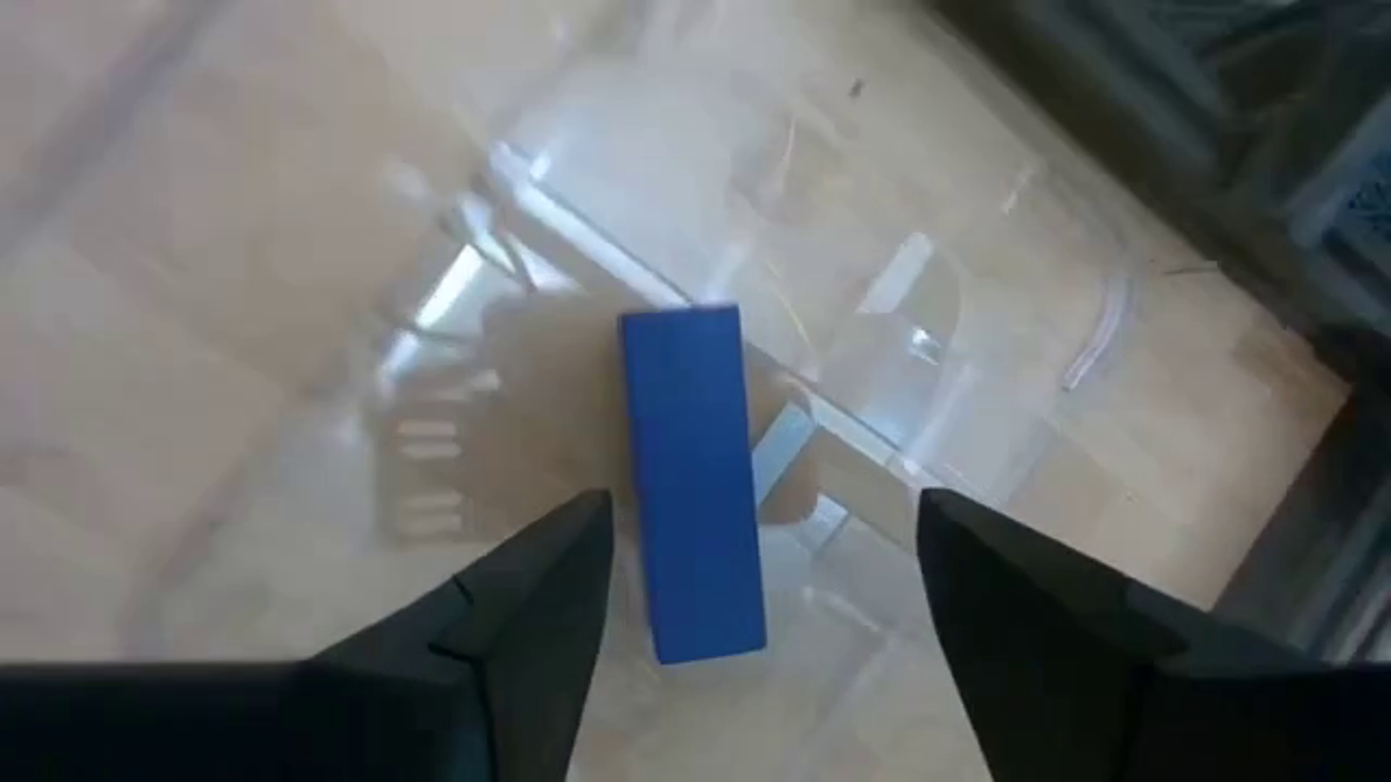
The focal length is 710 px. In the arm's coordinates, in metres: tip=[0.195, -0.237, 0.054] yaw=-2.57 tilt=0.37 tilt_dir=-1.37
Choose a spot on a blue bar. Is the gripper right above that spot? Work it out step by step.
Blue bar: pixel (694, 483)
Where the gripper would land: (729, 483)
Offset right in the image ≈ -0.007 m
Offset up in the image ≈ 0.001 m
Image right, in the arm's axes = (cos(yaw), sin(yaw)) = (cos(-2.57), sin(-2.57)) = (-0.841, -0.541)
Image up, in the arm's axes = (-sin(yaw), cos(yaw)) = (0.541, -0.841)
Move = offset right · image right + offset up · image up = -0.007 · (-0.841, -0.541) + 0.001 · (0.541, -0.841) = (0.006, 0.003) m
New position = tip + move = (0.195, -0.237) + (0.006, 0.003) = (0.201, -0.234) m
Length of the move = √(0.006² + 0.003²) = 0.007 m
Lined up (within 0.02 m)? 0.007 < 0.02, so yes
